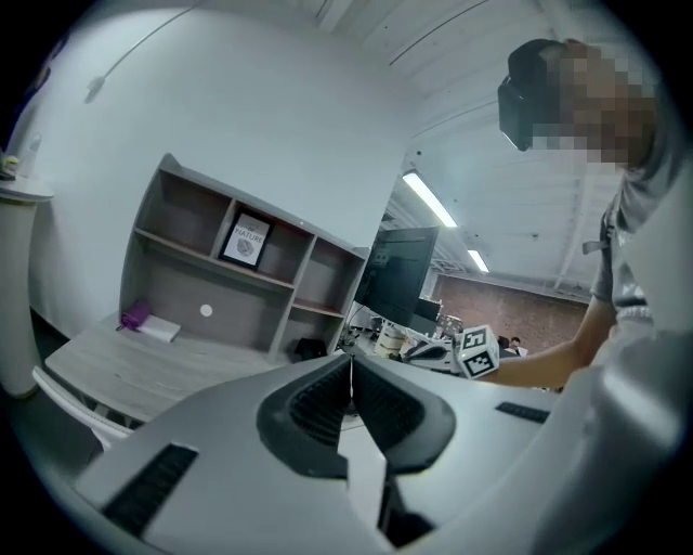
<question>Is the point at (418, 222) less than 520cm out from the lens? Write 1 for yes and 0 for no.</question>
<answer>1</answer>
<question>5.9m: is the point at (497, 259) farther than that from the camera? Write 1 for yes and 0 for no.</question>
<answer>0</answer>
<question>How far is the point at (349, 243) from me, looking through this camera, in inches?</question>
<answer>32.4</answer>
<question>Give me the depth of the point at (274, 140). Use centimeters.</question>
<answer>54.8</answer>
